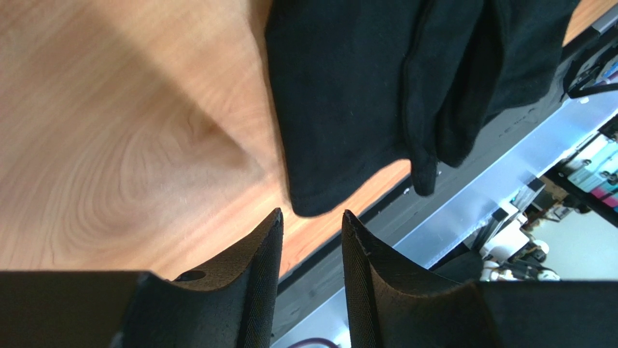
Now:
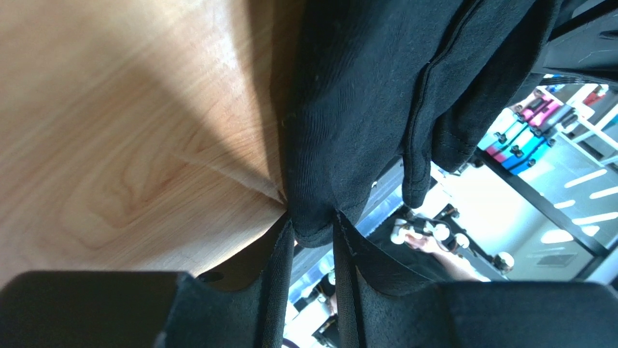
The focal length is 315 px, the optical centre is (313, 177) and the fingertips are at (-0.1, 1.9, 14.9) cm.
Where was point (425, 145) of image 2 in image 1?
[427, 140]
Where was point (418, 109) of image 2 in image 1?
[406, 100]
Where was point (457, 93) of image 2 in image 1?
[443, 89]
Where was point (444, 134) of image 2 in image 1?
[445, 132]
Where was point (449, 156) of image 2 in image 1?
[451, 153]
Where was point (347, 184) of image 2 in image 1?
[341, 156]
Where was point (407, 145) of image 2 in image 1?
[404, 133]
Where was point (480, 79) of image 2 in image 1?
[465, 78]
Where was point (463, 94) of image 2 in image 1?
[451, 92]
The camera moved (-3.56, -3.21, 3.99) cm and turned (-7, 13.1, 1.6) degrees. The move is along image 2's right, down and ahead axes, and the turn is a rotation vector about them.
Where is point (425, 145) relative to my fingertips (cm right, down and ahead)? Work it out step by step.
Match in image 1: (427, 140)
Lens distortion: small
Corrected for the turn = (427, 140) rotated by (7, -13.1, -1.6) degrees = (350, 101)
Parallax in x = 350 − 425 = -75 px
Pixels from centre = 350 − 313 = 37 px
Depth = (focal length × move right − pixels from centre × move ahead) / parallax = (315 × (-3.56) − 37 × 3.99) / (-75) = (-1121.4 − 147.63) / (-75) = -1269.03 / (-75) = 16.9 cm
Right of the camera = (x − centre x) × depth / focal length = (425 − 313) × 16.9 / 315 = 6.0 cm
Down from the camera = (y − centre y) × depth / focal length = (145 − 177) × 16.9 / 315 = -1.7 cm
Offset = (right, down, depth) − fingertips = (6.0, -1.7, 16.9) − (-0.1, 1.9, 14.9) = (6.1, -3.6, 2.0) cm
Is that point where the fingertips would close? no
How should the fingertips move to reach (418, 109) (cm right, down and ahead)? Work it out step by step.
Match in image 1: (406, 100)
Lens distortion: small
Corrected for the turn = (406, 100) rotated by (7, -13.1, -1.6) degrees = (331, 60)
Parallax in x = 331 − 418 = -87 px
Pixels from centre = 331 − 313 = 18 px
Depth = (focal length × move right − pixels from centre × move ahead) / parallax = (315 × (-3.56) − 18 × 3.99) / (-87) = (-1121.4 − 71.82) / (-87) = -1193.22 / (-87) = 13.7 cm
Right of the camera = (x − centre x) × depth / focal length = (418 − 313) × 13.7 / 315 = 4.6 cm
Down from the camera = (y − centre y) × depth / focal length = (109 − 177) × 13.7 / 315 = -3.0 cm
Offset = (right, down, depth) − fingertips = (4.6, -3.0, 13.7) − (-0.1, 1.9, 14.9) = (4.7, -4.9, -1.2) cm
Is that point where the fingertips would close? no
